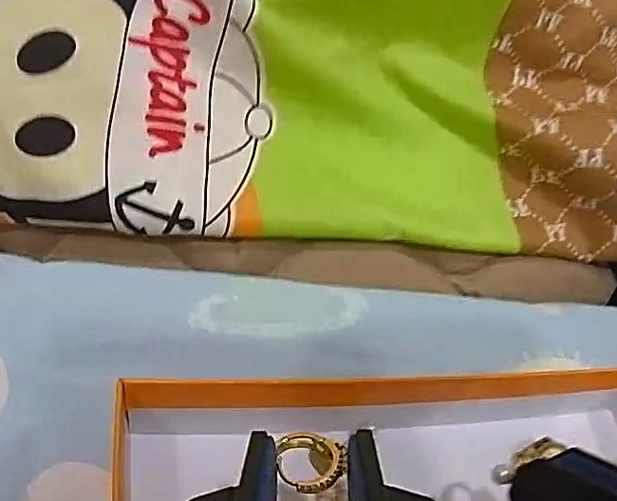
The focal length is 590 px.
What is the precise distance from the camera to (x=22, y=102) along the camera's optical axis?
0.22 metres

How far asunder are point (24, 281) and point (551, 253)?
0.28 meters

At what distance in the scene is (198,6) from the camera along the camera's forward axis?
0.842 feet

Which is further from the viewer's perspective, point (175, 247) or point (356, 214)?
point (356, 214)

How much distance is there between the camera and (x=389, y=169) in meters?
0.31

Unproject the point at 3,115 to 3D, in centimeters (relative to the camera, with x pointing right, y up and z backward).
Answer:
(-12.8, 5.9, -21.9)

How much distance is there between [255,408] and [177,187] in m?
0.12

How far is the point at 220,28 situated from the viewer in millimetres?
264

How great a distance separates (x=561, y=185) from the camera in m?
0.32

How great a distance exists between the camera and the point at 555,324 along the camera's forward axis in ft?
0.84

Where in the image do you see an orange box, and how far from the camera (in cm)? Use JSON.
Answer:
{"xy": [405, 387], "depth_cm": 18.4}

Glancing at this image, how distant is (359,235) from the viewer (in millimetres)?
294

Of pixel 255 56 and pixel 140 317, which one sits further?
pixel 255 56

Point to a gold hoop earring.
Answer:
(310, 458)

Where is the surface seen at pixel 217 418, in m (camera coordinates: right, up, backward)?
(-0.028, -0.052, -0.174)

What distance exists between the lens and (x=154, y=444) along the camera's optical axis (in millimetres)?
172

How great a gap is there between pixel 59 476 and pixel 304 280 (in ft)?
0.52

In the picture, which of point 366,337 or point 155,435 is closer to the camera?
point 155,435

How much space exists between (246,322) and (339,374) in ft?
0.13
